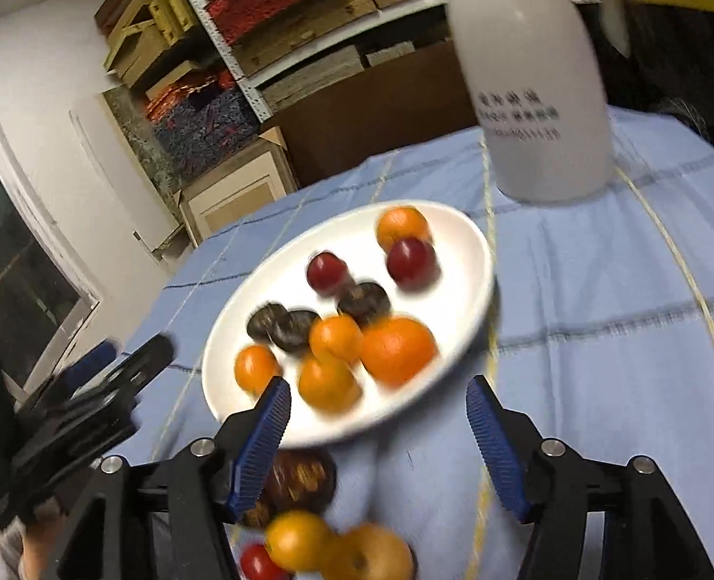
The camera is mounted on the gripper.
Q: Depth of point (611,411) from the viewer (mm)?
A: 129 millimeters.
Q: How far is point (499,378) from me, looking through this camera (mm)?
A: 181 millimeters.
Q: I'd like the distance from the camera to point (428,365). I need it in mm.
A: 180 millimeters.
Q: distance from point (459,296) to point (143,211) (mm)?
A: 1533 millimeters.
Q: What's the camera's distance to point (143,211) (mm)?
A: 1282 millimeters.
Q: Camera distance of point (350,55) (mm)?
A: 932 millimeters.
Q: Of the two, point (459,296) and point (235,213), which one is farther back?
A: Point (235,213).
